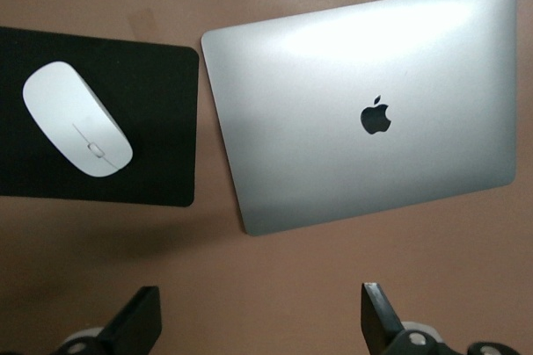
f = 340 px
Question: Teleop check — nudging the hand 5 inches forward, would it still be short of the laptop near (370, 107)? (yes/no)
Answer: Yes.

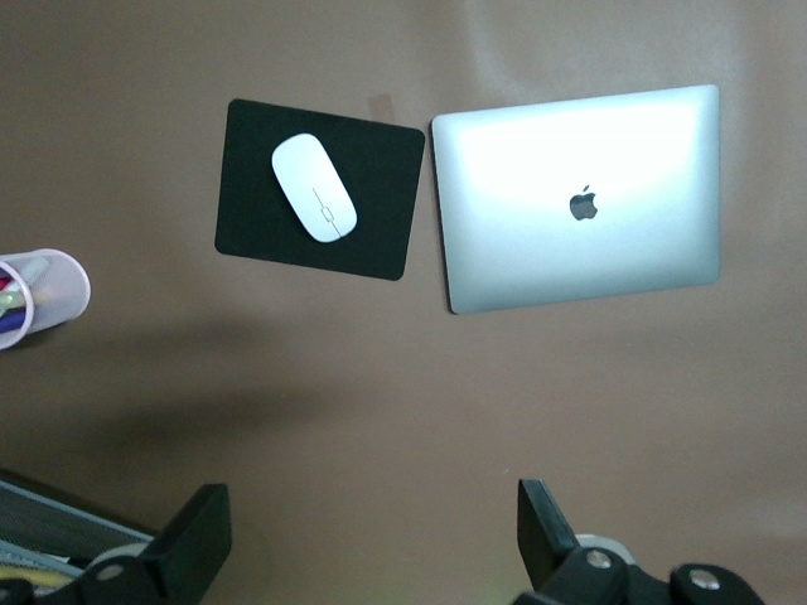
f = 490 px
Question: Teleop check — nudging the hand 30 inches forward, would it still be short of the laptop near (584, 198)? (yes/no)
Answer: No.

